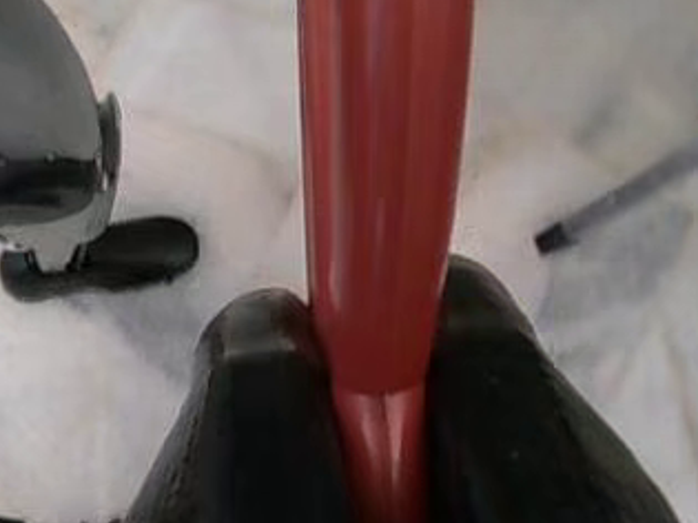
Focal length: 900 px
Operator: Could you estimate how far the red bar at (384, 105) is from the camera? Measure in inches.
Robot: That's 2.5 inches.
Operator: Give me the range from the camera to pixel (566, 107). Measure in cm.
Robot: Approximately 96.8 centimeters.
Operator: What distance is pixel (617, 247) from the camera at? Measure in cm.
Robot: I'd estimate 92.4 centimeters.
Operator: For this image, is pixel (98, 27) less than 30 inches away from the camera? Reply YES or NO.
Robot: NO.
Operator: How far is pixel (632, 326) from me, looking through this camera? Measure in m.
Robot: Around 0.900 meters.
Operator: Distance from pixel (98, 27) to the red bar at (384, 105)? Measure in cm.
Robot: About 96.8 centimeters apart.
